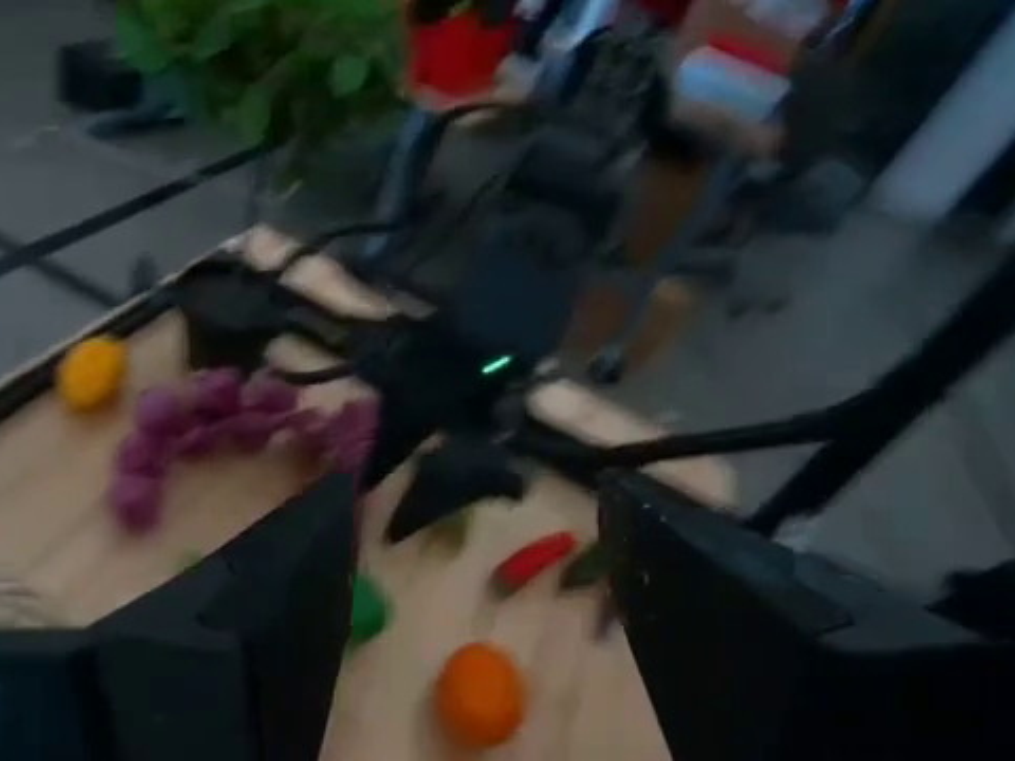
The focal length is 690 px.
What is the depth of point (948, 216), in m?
4.658
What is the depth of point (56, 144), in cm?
266.0
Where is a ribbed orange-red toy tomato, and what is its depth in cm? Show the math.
Location: (478, 690)
Edges: (436, 695), (523, 695)
Size in the image = 523 − 436 = 87 px
Real size ≈ 6.6 cm
Distance from the camera = focal length × real size / size in the image = 690 × 6.6 / 87 = 52.3 cm
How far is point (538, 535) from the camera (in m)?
0.739
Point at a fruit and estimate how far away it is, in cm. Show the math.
Location: (89, 373)
Edges: (90, 339), (90, 409)
Size in the image = 409 − 339 = 70 px
Real size ≈ 6.9 cm
Distance from the camera = focal length × real size / size in the image = 690 × 6.9 / 70 = 68.0 cm
